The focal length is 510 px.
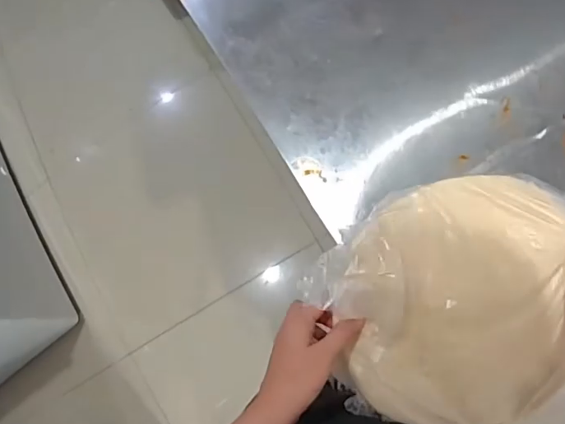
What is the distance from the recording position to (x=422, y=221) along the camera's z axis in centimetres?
40.1

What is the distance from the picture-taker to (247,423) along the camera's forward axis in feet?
1.22

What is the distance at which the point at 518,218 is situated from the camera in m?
0.39

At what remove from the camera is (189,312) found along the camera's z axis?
1.38 m

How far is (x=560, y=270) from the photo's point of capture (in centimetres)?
39.1

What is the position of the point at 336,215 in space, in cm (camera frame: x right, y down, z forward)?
(6.2, 0.4, 57.3)

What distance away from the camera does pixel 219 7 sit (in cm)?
65.0

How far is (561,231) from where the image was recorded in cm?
38.4

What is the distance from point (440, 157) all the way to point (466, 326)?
0.23m

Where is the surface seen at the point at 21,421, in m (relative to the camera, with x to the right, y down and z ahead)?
(-0.834, 0.626, 1.337)

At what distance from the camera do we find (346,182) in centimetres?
57.8

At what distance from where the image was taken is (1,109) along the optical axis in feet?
5.12

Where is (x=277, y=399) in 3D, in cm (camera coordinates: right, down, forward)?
(-0.4, 14.7, 38.0)

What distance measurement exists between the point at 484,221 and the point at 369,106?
250mm
